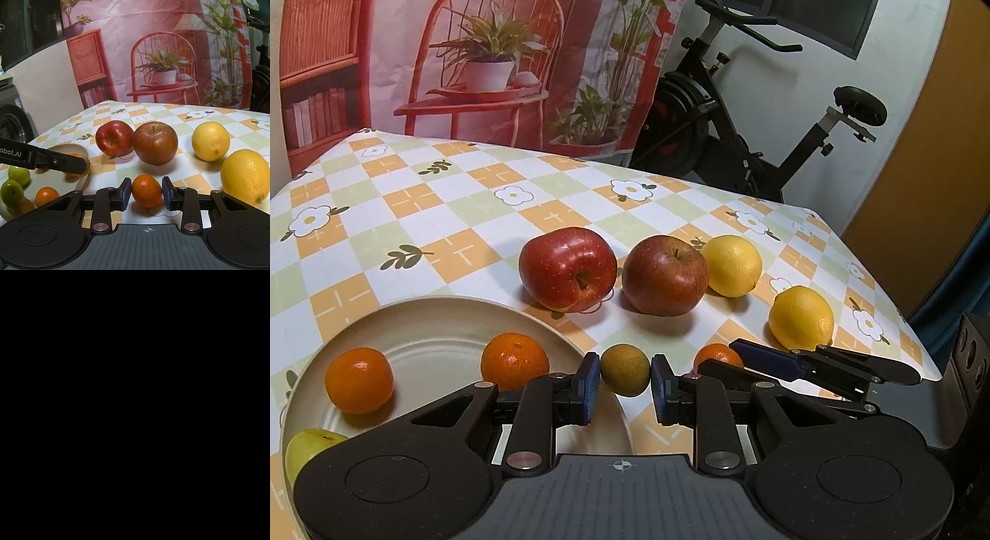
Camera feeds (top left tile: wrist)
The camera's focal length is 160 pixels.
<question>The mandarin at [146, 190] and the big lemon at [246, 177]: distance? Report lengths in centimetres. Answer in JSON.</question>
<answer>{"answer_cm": 9.3}</answer>
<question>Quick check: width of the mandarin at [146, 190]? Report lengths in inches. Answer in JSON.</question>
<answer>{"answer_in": 1.1}</answer>
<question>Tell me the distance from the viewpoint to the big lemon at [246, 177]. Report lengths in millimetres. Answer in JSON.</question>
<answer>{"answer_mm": 118}</answer>
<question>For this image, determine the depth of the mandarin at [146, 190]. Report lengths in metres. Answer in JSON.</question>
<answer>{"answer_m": 0.139}</answer>
